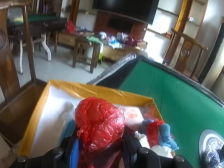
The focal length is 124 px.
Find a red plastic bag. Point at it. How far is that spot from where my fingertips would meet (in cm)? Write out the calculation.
Where the fingertips would meet: at (100, 126), depth ≈ 13.1 cm
Red plastic bag: at (100, 123), depth ≈ 9.9 cm
Ahead = object depth − fingertip depth = 9.9 − 13.1 = -3.2 cm
Right of the fingertips ≈ 0.0 cm
Down from the fingertips ≈ -1.2 cm
Distance = √(ahead² + right² + down²) = √((-3.2)² + 0.0² + (-1.2)²) = 3.4 cm
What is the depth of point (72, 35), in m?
2.184
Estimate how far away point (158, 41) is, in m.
1.959
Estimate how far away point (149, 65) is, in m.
0.553
